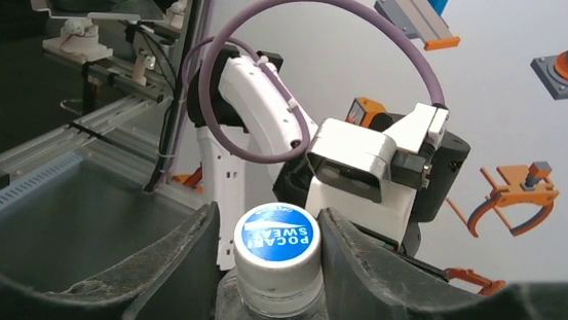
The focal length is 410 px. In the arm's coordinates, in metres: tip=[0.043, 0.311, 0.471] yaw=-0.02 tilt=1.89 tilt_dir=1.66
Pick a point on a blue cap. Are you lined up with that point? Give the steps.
Blue cap: pixel (276, 234)
Where the gripper would land if lowered straight down: (267, 215)
Offset right in the image ≈ 0.001 m
Offset up in the image ≈ -0.017 m
Image right, in the arm's axes = (cos(yaw), sin(yaw)) = (cos(-0.02), sin(-0.02)) = (1.000, -0.020)
Image up, in the arm's axes = (-sin(yaw), cos(yaw)) = (0.020, 1.000)
Move = offset right · image right + offset up · image up = 0.001 · (1.000, -0.020) + (-0.017) · (0.020, 1.000) = (0.001, -0.017) m
Goal = tip + move = (0.043, 0.311) + (0.001, -0.017) = (0.044, 0.294) m
Length of the move = √(0.001² + (-0.017)²) = 0.017 m
Lined up (within 0.02 m)? 0.017 < 0.02, so yes
